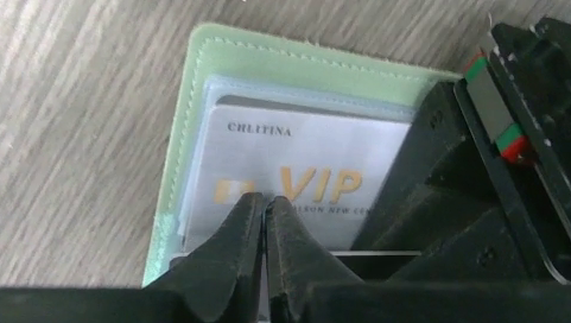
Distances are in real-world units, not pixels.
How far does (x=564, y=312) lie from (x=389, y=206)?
124mm

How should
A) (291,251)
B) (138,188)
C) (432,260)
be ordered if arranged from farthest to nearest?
(138,188) > (432,260) > (291,251)

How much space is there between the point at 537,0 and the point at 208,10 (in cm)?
9.9

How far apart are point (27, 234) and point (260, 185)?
2.75 inches

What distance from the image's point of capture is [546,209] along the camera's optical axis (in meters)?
0.110

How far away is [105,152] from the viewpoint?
144 millimetres

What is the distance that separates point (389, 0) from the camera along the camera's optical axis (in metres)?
0.143

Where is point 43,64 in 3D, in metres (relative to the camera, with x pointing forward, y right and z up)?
(0.129, -0.062, 0.025)

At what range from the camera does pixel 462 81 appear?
0.140m

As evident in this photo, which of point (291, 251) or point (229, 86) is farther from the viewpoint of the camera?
point (229, 86)

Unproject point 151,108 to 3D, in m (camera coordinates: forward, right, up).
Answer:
(0.141, -0.037, 0.015)

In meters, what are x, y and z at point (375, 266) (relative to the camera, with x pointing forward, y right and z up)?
(0.159, 0.028, -0.032)

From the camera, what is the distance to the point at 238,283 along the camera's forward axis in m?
0.085

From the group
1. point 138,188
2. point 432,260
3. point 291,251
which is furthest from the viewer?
point 138,188

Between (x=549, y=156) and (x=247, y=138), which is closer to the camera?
(x=549, y=156)

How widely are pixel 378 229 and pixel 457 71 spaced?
5.5 centimetres

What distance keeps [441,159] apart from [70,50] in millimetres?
100

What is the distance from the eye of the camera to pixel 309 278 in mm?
86

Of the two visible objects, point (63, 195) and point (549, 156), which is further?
point (63, 195)

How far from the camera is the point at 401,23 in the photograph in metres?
0.148

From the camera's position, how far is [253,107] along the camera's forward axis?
0.138 meters

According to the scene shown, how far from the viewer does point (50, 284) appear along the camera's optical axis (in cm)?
16.2

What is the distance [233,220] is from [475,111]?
0.068 m
